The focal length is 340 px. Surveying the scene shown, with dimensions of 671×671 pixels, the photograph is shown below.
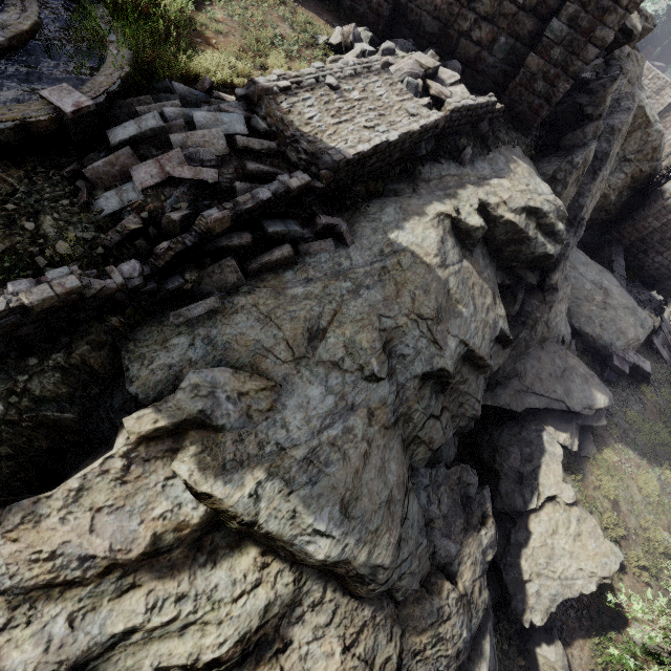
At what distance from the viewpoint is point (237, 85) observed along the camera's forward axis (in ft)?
20.3

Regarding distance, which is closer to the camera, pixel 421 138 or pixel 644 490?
pixel 421 138

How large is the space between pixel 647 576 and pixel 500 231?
42.5 ft

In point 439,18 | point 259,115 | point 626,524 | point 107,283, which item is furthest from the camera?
point 626,524

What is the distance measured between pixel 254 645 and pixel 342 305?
4.20m

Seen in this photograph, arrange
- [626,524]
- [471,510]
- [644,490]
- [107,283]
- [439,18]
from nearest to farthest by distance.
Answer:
[107,283]
[471,510]
[439,18]
[626,524]
[644,490]

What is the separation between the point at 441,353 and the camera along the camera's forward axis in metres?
5.48

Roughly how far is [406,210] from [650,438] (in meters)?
16.7

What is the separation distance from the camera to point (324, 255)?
528 cm

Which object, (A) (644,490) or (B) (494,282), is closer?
(B) (494,282)

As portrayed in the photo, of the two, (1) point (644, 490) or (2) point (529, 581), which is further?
(1) point (644, 490)

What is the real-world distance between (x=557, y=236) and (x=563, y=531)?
7692 millimetres

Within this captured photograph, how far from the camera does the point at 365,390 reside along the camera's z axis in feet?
15.1

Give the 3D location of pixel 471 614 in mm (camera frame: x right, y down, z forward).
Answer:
(2314, 4763, 5719)

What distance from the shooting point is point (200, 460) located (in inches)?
139

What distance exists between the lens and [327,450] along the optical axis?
4.04 m

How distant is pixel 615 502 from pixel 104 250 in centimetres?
1719

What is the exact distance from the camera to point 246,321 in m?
4.39

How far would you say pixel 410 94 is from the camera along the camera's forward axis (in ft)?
23.0

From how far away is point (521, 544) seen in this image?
8.64 meters

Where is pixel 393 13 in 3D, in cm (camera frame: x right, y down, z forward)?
(155, -860, 895)

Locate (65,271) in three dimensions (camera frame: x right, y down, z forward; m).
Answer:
(-2.52, -0.60, 3.14)

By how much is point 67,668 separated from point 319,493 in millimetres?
2638
